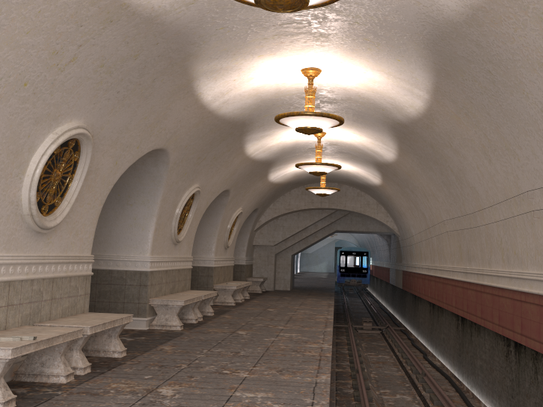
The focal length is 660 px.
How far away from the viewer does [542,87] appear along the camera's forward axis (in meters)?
5.93

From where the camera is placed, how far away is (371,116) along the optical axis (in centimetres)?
1179

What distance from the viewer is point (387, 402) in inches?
455

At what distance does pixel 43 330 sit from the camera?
659 cm

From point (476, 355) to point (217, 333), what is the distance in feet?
15.1

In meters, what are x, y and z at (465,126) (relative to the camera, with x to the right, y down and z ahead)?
(2.59, -1.03, 8.71)

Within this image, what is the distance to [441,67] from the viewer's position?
7.58 meters

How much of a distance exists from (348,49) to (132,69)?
2.82 metres

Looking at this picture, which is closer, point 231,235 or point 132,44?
point 132,44

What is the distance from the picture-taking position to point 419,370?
13751 millimetres

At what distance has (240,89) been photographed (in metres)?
9.93

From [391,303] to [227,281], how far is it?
12.3 meters

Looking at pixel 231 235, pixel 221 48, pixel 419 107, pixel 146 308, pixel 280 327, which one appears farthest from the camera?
pixel 231 235

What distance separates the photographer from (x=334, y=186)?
23774mm

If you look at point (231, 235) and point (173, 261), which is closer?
point (173, 261)

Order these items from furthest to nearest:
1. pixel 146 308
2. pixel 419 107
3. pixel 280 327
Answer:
1. pixel 280 327
2. pixel 146 308
3. pixel 419 107

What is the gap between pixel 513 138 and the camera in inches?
292

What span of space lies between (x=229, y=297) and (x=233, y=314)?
2.71 metres

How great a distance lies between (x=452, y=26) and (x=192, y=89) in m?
3.80

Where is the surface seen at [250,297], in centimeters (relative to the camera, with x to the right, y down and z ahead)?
(-65, 292, 2079)

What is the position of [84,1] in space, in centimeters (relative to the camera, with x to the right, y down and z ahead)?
(-156, -169, 554)

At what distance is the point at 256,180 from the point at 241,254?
234 inches

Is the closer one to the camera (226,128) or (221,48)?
(221,48)
